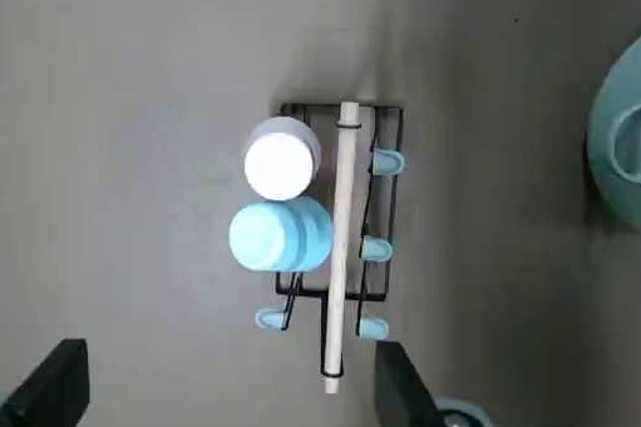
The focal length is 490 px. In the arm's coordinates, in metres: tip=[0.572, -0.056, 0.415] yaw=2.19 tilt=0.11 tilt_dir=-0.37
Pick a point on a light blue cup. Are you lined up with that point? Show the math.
Light blue cup: pixel (274, 236)
Spot straight below the gripper: (284, 195)
Offset right in the image ≈ -0.008 m
Offset up in the image ≈ -0.035 m
Image right, in the arm's axes = (cos(yaw), sin(yaw)) = (cos(2.19), sin(2.19)) = (-0.580, 0.814)
Image up, in the arm's axes = (-sin(yaw), cos(yaw)) = (-0.814, -0.580)
Move = offset right × image right + offset up × image up = -0.008 × (-0.580, 0.814) + (-0.035) × (-0.814, -0.580) = (0.033, 0.014) m
New position = tip + move = (0.572, -0.056) + (0.033, 0.014) = (0.605, -0.042) m
Distance to move = √(0.033² + 0.014²) = 0.036 m
Lined up (within 0.02 m)? 0.036 ≥ 0.02, so no
